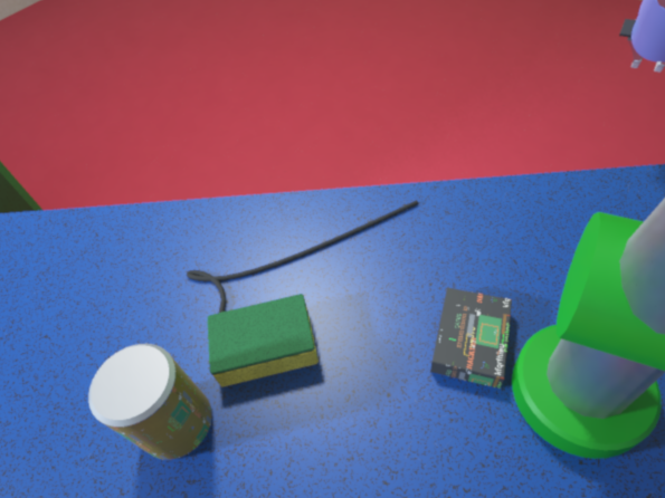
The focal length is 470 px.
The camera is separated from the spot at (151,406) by 38.3 centimeters.
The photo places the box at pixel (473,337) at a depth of 47.9 centimeters.
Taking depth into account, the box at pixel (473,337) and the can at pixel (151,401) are 31.0 centimeters apart.
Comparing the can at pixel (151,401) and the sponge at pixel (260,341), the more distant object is the sponge.
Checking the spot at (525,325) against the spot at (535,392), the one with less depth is the spot at (535,392).
